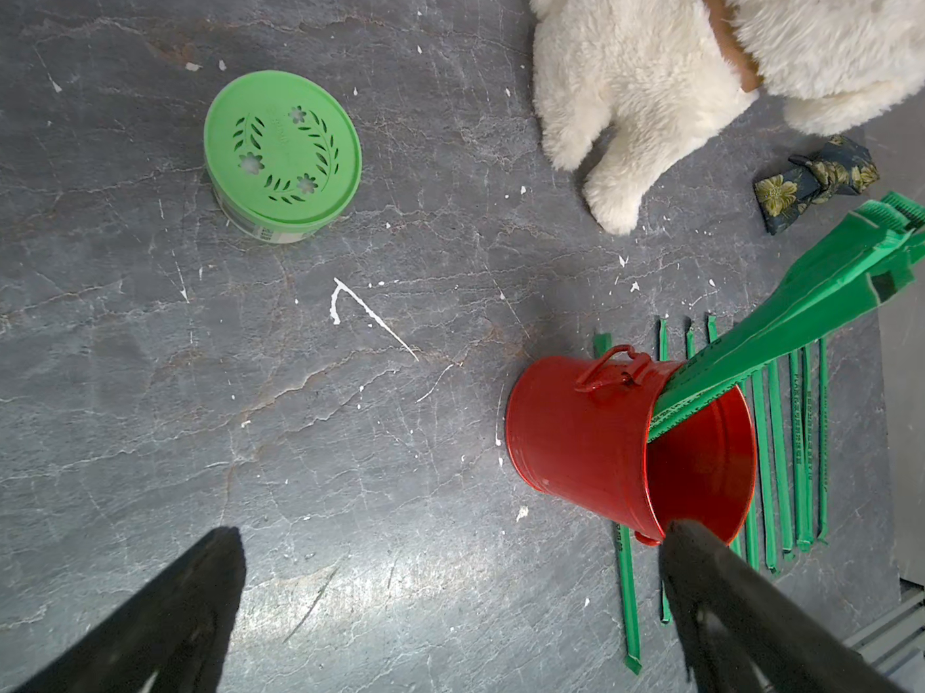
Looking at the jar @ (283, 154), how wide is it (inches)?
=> Something like 2.8 in.
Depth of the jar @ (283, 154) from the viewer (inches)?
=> 7.8 in, roughly.
